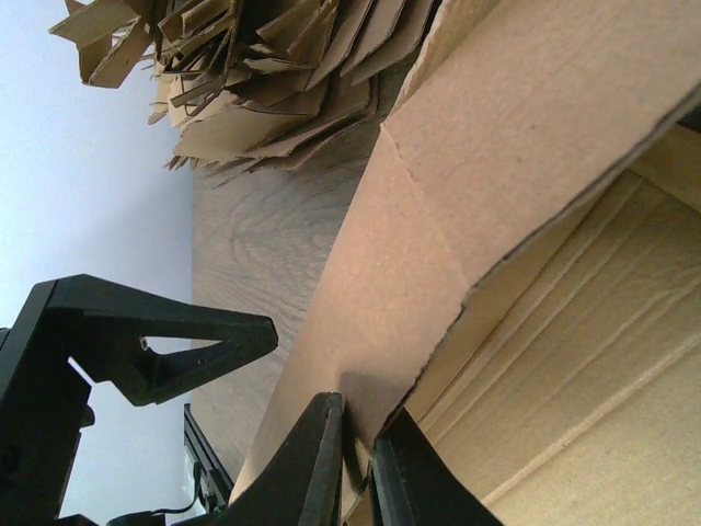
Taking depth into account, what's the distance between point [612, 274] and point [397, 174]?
It comes to 10.0 centimetres.

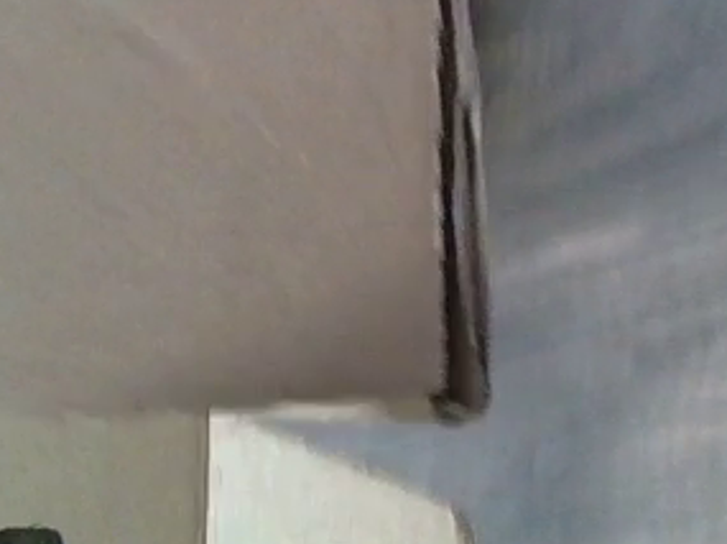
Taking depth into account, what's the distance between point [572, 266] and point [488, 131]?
It comes to 5.7 centimetres.

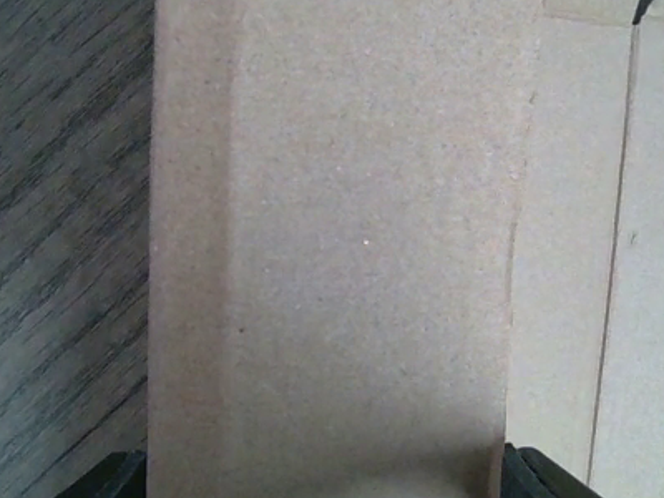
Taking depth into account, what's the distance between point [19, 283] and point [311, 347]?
It comes to 10.8 centimetres.

